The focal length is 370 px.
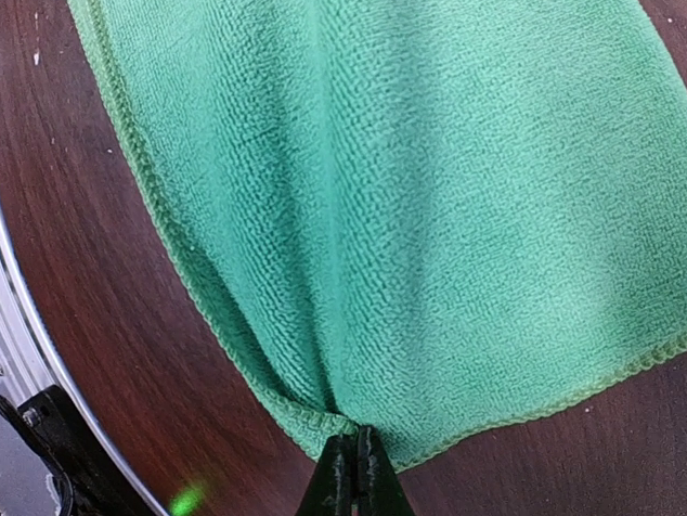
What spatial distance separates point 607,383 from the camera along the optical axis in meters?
0.083

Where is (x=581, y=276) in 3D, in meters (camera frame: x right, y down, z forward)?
(0.059, 0.005, 0.078)

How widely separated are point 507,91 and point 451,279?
4.8 cm

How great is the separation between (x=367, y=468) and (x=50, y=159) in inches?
6.23

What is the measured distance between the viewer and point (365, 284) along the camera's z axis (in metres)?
0.090

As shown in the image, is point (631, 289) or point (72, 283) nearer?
point (631, 289)

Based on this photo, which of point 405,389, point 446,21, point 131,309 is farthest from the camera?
point 131,309

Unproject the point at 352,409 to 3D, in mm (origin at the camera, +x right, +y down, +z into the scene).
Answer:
(3, 43, 99)

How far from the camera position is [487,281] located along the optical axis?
0.085 meters

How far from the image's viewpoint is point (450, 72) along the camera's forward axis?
76 mm

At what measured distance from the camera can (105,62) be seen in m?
0.097

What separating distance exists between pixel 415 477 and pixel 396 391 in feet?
0.124

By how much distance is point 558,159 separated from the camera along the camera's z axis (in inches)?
2.93

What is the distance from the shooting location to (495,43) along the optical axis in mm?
71

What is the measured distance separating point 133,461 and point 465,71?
7.94 inches

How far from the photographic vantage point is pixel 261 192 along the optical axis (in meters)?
0.091

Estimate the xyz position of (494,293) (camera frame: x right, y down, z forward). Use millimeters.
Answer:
(37, 9, 85)

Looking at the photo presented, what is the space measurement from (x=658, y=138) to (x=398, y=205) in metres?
0.071

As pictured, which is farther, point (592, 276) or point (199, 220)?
point (199, 220)

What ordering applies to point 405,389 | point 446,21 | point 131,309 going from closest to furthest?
point 446,21 → point 405,389 → point 131,309

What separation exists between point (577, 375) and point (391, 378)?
0.053m

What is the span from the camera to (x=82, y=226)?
0.374 ft

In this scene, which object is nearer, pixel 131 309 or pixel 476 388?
pixel 476 388
